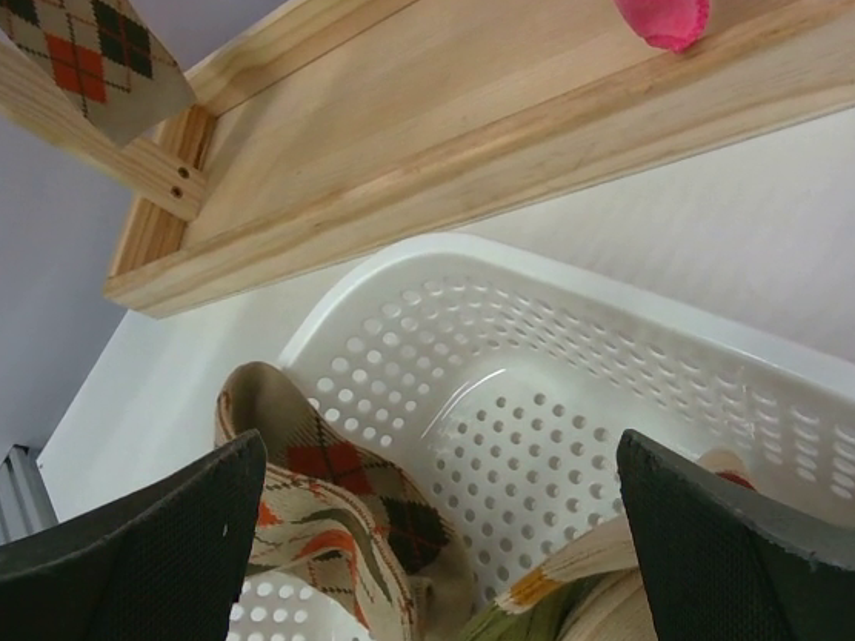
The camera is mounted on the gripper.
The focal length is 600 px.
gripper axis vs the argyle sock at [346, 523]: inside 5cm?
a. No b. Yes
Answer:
a
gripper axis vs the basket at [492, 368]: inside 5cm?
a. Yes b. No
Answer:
b
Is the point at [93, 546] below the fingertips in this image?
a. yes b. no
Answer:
a
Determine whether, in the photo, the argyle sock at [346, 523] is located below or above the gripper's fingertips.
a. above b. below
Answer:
b
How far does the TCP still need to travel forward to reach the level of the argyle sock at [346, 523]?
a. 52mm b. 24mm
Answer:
b
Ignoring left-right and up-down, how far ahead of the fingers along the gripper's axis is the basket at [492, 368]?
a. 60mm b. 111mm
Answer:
b
